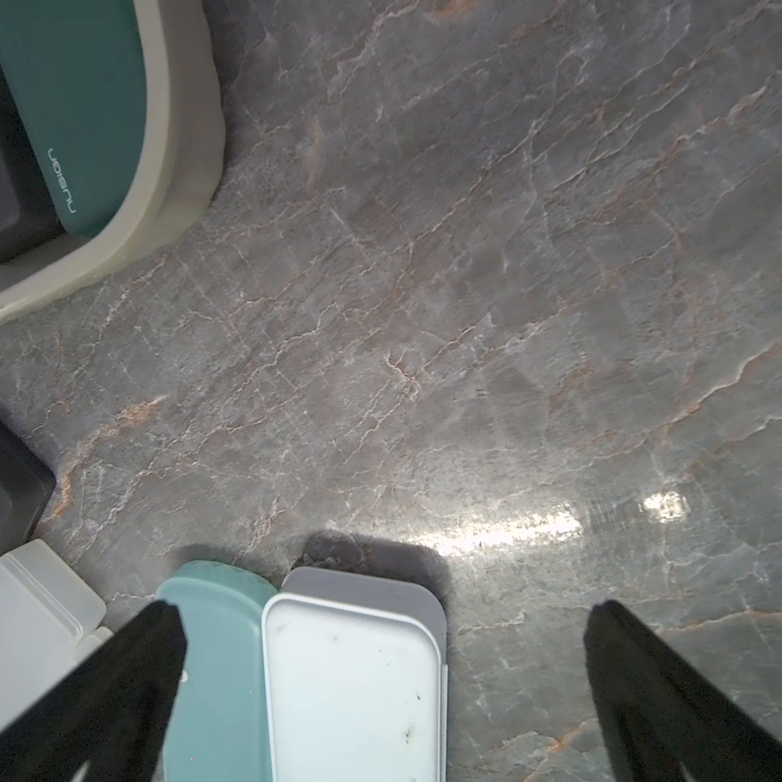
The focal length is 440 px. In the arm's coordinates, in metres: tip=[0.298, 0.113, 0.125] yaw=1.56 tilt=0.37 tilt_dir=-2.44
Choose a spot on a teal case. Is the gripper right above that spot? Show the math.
Teal case: pixel (65, 44)
Going straight down, the gripper lands at: (441, 453)
Gap right in the image ≈ -0.155 m
Gap up in the image ≈ 0.160 m
Image right, in the arm's axes = (cos(yaw), sin(yaw)) = (cos(1.56), sin(1.56)) = (0.011, 1.000)
Image up, in the arm's axes = (-sin(yaw), cos(yaw)) = (-1.000, 0.011)
Move = gap right * image right + gap up * image up = -0.155 * (0.011, 1.000) + 0.160 * (-1.000, 0.011) = (-0.162, -0.153) m
Target = tip + move = (0.298, 0.113) + (-0.162, -0.153) = (0.136, -0.040) m
Length of the move = sqrt((-0.162)^2 + (-0.153)^2) = 0.223 m
Lined up (within 0.02 m)? 0.223 >= 0.02, so no
